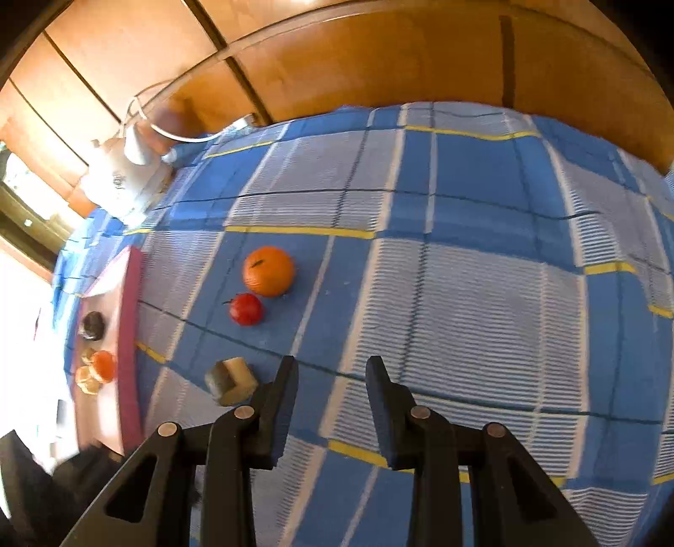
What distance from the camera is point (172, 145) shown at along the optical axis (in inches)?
17.76

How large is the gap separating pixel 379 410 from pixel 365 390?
0.07 m

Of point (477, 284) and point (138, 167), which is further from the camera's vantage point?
point (138, 167)

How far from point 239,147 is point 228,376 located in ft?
1.16

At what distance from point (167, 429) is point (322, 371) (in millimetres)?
118

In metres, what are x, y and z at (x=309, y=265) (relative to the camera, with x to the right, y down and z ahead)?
(-0.018, -0.023, 0.209)

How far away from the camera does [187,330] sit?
22.4 cm

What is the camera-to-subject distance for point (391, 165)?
0.23 metres

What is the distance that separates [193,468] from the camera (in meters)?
0.06

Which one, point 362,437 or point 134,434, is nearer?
point 362,437

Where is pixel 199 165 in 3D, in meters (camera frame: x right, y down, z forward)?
(-0.231, -0.225, 0.371)

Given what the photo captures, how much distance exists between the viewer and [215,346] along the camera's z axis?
8.09 inches

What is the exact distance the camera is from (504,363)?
5.22 inches

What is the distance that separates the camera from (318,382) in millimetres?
167

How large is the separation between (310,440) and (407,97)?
41.0cm

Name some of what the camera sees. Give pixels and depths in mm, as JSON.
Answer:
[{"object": "small red fruit", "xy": [247, 309], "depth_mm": 189}, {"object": "beige-grey chunk", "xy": [231, 381], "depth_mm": 156}]

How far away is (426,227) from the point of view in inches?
7.40

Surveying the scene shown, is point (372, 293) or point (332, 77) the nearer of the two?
point (372, 293)
